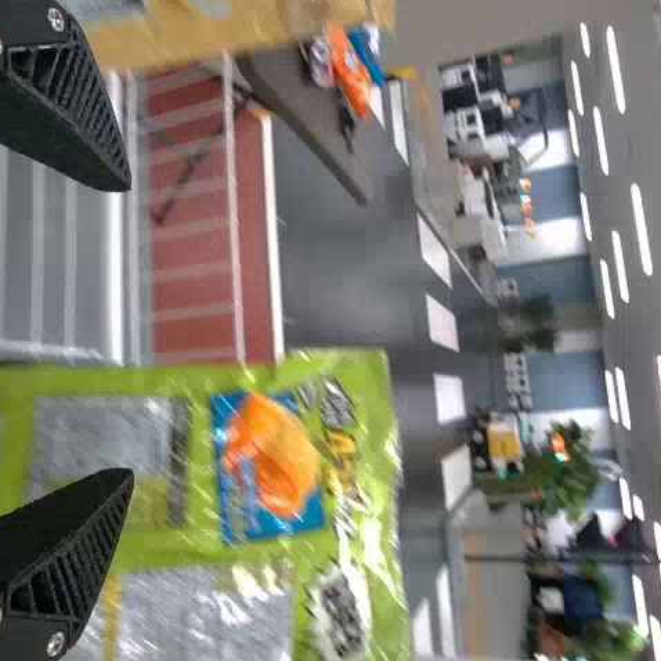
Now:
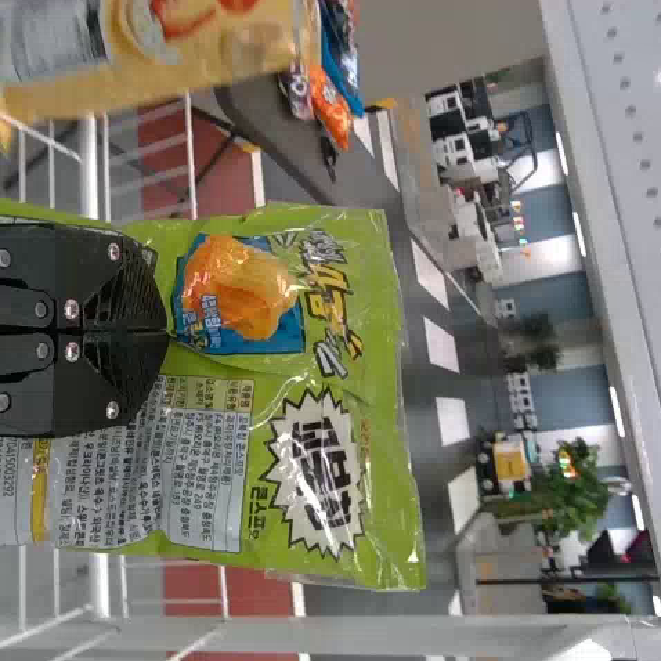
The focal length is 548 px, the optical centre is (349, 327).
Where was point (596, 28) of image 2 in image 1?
out of view
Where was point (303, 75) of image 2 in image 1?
[325, 39]
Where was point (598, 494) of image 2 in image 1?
[588, 477]
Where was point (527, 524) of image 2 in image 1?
[516, 503]
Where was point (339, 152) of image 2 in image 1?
[357, 122]
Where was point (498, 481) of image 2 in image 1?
[490, 460]
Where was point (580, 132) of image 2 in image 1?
out of view
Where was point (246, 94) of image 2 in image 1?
[268, 58]
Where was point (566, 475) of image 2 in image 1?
[557, 456]
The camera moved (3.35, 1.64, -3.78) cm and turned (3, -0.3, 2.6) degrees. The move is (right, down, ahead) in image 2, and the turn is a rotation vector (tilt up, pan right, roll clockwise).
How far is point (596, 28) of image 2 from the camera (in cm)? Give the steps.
In image 1: out of view, so can't triangulate
Depth: about 30.0 cm
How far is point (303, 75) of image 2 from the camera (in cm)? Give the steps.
In image 1: (325, 39)
Lens distortion: small
Corrected for the turn = (325, 39) rotated by (-3, 0.3, -2.6) degrees = (316, 76)
Disparity in x = 316 - 303 = 13 px
Pixels from centre = 316 - 349 = -33 px
Depth = (focal length * move right - pixels from centre * move ahead) / disparity = (548 * 3.35 - (-33) * (-3.78)) / 13 = (1835.8 - 124.74) / 13 = 1711.06 / 13 = 131.6 cm
